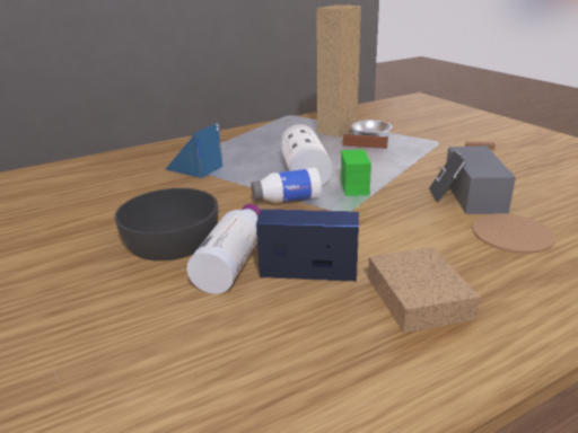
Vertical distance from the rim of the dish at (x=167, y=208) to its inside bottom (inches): 1.7 inches
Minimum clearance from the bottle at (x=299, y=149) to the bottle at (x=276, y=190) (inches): 0.2 inches
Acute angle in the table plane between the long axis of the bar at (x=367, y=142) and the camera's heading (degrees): 73°
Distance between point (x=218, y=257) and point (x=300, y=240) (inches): 3.8 inches
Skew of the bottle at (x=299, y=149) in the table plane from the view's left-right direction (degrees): 82°
